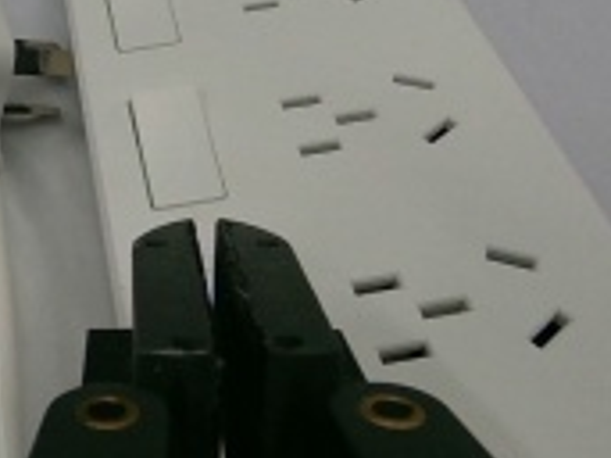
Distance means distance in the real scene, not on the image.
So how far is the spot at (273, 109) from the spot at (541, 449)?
approx 3.0 inches

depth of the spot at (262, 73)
6.3 inches.

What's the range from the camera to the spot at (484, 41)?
The depth is 6.8 inches.

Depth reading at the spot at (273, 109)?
The depth is 6.1 inches.

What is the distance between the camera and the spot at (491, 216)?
Looks like 5.6 inches.

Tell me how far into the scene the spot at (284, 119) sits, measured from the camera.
I'd estimate 6.0 inches.

